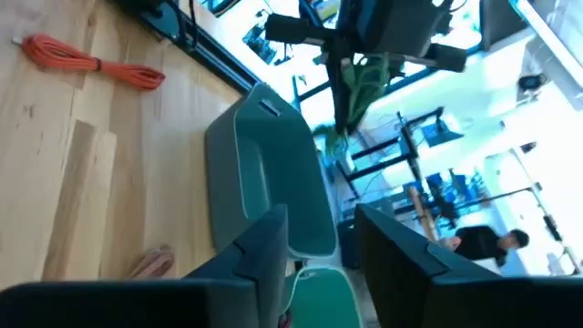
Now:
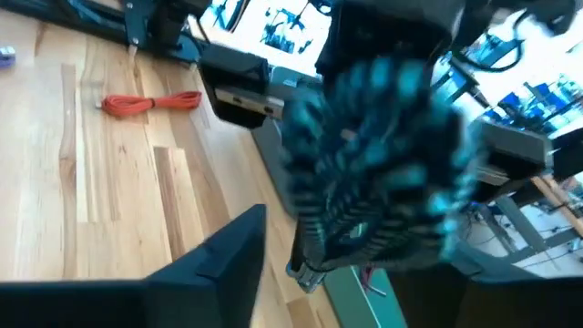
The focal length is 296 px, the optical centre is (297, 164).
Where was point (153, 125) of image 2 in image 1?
[87, 93]
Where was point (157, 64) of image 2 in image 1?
[122, 21]
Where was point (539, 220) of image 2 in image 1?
hidden
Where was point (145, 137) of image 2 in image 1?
[70, 104]
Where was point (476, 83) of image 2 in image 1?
[417, 156]
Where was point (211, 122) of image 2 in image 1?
[165, 113]
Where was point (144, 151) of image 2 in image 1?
[60, 123]
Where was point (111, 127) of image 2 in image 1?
[25, 75]
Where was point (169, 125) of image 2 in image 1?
[110, 100]
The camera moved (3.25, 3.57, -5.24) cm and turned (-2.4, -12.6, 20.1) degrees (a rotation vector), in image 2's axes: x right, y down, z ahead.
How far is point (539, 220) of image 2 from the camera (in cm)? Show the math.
In image 1: hidden, so can't triangulate
Estimated depth ≈ 274.5 cm
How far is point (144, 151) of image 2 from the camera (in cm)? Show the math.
In image 1: (60, 123)
Lens distortion: small
Without the rotation = (60, 123) rotated by (2.4, 12.6, -20.1) degrees = (149, 180)
Disparity in y = 180 − 151 = 29 px
Pixels from centre = 180 − 164 = 16 px
Depth = (focal length × move down − pixels from centre × move ahead) / disparity = (296 × 3.57 − 16 × (-5.24)) / 29 = (1056.72 − (-83.84)) / 29 = 1140.56 / 29 = 39.3 cm
